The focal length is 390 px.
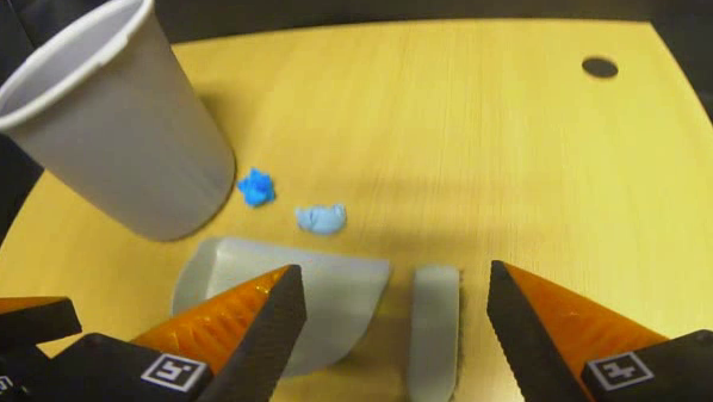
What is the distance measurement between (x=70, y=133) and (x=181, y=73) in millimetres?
142

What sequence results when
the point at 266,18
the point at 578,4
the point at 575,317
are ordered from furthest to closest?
1. the point at 266,18
2. the point at 578,4
3. the point at 575,317

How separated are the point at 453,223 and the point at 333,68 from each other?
1.151 ft

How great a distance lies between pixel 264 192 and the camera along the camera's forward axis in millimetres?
426

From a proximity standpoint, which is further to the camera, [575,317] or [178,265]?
[178,265]

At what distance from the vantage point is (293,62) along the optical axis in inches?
23.50

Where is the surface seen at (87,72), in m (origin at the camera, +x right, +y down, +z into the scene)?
(-0.210, -0.096, 0.223)

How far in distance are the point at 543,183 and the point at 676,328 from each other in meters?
0.225

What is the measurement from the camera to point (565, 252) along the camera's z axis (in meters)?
0.314

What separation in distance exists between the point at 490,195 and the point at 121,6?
0.473m

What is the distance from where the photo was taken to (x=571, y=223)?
1.073ft

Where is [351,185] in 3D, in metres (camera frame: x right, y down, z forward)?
(-0.006, -0.019, 0.426)

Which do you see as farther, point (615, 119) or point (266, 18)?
point (266, 18)

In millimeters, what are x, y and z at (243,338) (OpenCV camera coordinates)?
(-34, 48, 106)

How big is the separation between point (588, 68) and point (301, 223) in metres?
0.451

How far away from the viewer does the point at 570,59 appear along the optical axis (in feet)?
1.488

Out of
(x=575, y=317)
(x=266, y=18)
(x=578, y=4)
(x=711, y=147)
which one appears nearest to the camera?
(x=575, y=317)

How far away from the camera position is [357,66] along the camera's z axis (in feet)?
1.805

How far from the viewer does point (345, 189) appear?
0.426 m

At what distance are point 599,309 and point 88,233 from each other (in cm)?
60.8

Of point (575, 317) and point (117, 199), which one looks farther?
point (117, 199)

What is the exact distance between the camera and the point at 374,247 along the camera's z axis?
0.376 metres

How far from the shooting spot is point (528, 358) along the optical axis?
0.338ft
